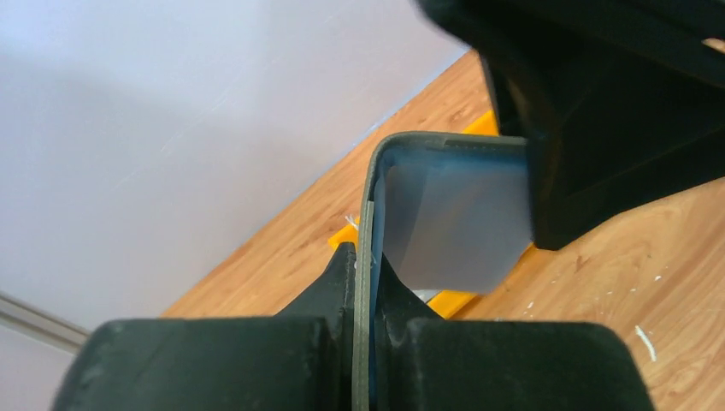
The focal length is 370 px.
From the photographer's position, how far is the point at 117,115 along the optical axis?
55.1cm

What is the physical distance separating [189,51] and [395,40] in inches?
15.45

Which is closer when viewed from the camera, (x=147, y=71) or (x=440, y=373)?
(x=440, y=373)

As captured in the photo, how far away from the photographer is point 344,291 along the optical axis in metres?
0.097

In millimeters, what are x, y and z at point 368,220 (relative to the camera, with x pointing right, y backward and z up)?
(0, -101, -3)

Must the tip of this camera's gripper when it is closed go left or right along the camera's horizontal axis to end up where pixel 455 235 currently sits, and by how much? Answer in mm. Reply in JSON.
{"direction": "right", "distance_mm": 34}

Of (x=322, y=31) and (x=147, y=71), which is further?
(x=322, y=31)

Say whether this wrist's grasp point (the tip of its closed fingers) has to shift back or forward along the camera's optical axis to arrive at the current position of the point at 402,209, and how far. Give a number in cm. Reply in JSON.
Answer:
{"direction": "back", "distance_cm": 1.8}

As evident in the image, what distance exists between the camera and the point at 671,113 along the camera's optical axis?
0.287 ft

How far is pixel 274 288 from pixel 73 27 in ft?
1.517

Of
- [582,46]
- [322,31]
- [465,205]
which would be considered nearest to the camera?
[582,46]

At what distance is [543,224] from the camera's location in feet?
0.382

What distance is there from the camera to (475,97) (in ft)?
2.347

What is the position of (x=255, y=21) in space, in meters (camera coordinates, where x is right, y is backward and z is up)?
(-0.187, -0.603, 0.308)

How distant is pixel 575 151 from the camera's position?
0.094 m

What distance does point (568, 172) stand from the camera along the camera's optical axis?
0.325ft

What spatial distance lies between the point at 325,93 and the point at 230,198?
0.270m

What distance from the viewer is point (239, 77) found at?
24.55 inches

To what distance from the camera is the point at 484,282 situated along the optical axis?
0.174 m

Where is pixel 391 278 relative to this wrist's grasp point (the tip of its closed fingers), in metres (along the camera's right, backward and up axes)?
(0.007, 0.042, -0.001)

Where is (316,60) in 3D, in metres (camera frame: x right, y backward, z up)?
(-0.097, -0.682, 0.276)

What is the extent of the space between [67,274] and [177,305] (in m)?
0.182

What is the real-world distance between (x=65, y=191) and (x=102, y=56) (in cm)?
20.9

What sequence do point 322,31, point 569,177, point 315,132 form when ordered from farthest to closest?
point 315,132, point 322,31, point 569,177

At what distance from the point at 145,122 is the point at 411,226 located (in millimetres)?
586

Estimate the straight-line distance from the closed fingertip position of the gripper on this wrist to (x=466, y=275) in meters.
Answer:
0.051

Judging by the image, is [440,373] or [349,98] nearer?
[440,373]
